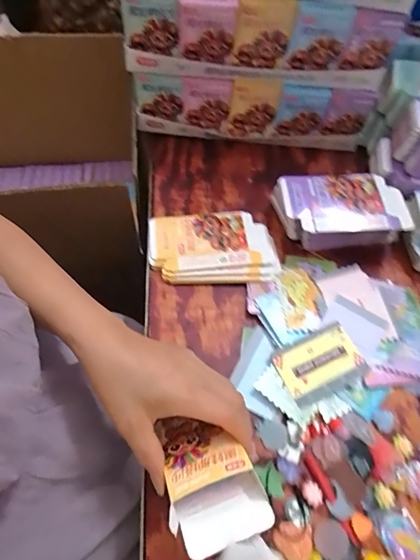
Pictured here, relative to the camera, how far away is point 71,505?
335mm

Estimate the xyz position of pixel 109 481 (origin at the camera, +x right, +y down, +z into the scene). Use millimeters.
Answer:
(-95, 192, 366)

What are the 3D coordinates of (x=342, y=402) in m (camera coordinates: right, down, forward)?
(0.136, 0.124, 0.391)

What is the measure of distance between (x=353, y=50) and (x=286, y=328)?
1.137 feet

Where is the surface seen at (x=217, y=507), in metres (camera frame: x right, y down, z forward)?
(0.005, 0.169, 0.286)

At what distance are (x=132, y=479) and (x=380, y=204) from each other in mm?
412

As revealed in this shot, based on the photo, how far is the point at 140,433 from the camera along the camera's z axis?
295mm

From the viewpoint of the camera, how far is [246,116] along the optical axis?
54.2 cm

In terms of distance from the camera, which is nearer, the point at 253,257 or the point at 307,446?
the point at 307,446

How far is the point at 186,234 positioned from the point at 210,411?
0.244 metres

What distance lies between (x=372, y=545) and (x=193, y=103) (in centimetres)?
54.0

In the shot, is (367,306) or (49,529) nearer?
(49,529)

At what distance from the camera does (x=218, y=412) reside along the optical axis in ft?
0.978

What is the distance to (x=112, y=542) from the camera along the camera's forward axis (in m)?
0.362

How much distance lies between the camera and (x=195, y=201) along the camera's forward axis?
527mm

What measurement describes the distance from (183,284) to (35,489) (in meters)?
0.245

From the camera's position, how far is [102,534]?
35.0 centimetres

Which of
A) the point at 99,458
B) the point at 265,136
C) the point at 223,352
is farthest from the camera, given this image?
the point at 265,136

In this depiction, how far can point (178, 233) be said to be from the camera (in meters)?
0.480

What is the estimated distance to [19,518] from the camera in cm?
30.2

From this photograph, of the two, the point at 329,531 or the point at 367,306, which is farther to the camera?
the point at 367,306

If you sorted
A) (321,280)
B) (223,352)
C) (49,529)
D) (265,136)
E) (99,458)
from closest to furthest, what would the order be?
1. (49,529)
2. (99,458)
3. (223,352)
4. (321,280)
5. (265,136)

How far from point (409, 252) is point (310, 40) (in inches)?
11.15
